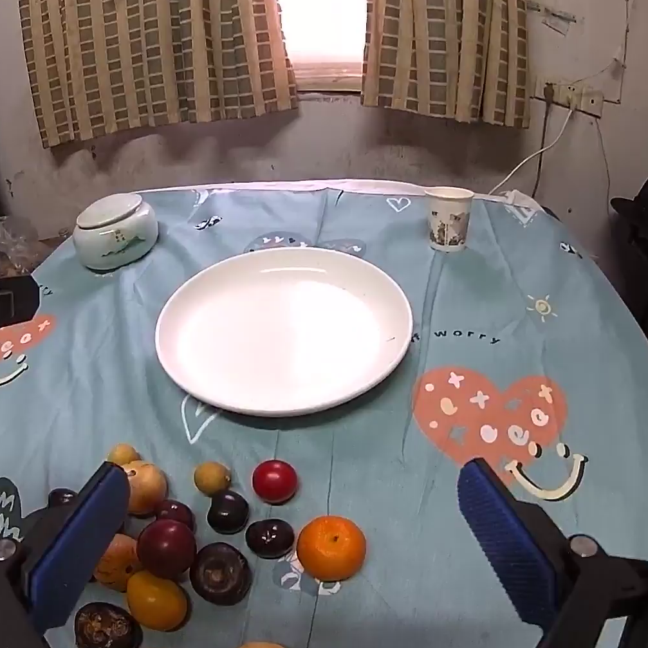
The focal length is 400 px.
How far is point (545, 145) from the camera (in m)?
0.896
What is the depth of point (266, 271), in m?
0.467
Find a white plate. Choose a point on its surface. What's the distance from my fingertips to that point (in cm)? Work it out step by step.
Where the fingertips would meet: at (299, 460), depth ≈ 12.9 cm
White plate: at (284, 329), depth ≈ 40.7 cm
Forward = object depth - fingertip depth = 40.7 - 12.9 = 27.8 cm
Right of the fingertips ≈ -1.2 cm
Down from the fingertips ≈ -5.8 cm
Total distance = √(forward² + right² + down²) = √(27.8² + (-1.2)² + (-5.8)²) = 28.4 cm
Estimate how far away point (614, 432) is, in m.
0.276
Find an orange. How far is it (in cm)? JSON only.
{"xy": [331, 544], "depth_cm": 22.1}
